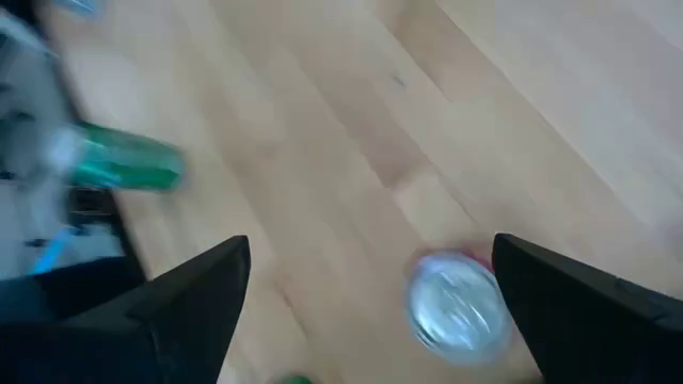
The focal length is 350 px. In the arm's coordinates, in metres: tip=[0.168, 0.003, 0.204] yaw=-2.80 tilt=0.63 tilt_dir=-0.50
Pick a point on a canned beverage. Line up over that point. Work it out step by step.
Canned beverage: at (459, 316)
Going straight down, the gripper lands at: (463, 234)
Offset right in the image ≈ -0.005 m
Offset up in the image ≈ -0.069 m
Image right, in the arm's axes = (cos(yaw), sin(yaw)) = (cos(-2.80), sin(-2.80)) = (-0.942, -0.335)
Image up, in the arm's axes = (-sin(yaw), cos(yaw)) = (0.335, -0.942)
Move = offset right * image right + offset up * image up = -0.005 * (-0.942, -0.335) + (-0.069) * (0.335, -0.942) = (-0.018, 0.067) m
Goal = tip + move = (0.168, 0.003) + (-0.018, 0.067) = (0.150, 0.070) m
Length of the move = sqrt((-0.018)^2 + 0.067^2) = 0.069 m
Already lined up (within 0.02 m)? 0.069 >= 0.02, so no
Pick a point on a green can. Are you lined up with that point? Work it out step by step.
Green can: at (129, 161)
Going straight down, the gripper lands at: (463, 234)
Offset right in the image ≈ -0.324 m
Offset up in the image ≈ 0.075 m
Image right, in the arm's axes = (cos(yaw), sin(yaw)) = (cos(-2.80), sin(-2.80)) = (-0.942, -0.335)
Image up, in the arm's axes = (-sin(yaw), cos(yaw)) = (0.335, -0.942)
Move = offset right * image right + offset up * image up = -0.324 * (-0.942, -0.335) + 0.075 * (0.335, -0.942) = (0.330, 0.038) m
Goal = tip + move = (0.168, 0.003) + (0.330, 0.038) = (0.498, 0.041) m
Length of the move = sqrt(0.330^2 + 0.038^2) = 0.332 m
Lined up (within 0.02 m)? 0.332 >= 0.02, so no
